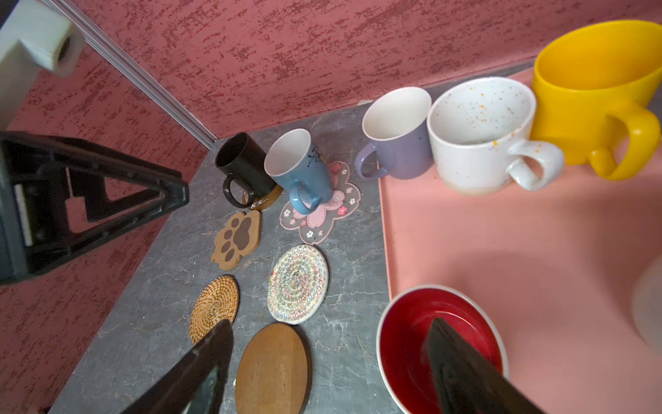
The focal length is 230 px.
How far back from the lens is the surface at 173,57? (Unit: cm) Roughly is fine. 57 cm
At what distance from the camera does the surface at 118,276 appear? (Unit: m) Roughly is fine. 0.61 m
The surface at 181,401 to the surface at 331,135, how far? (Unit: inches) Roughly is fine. 18 in
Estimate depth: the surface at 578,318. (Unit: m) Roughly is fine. 0.19 m
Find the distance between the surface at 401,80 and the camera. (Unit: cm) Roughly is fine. 46 cm
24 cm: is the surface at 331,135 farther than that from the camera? Yes
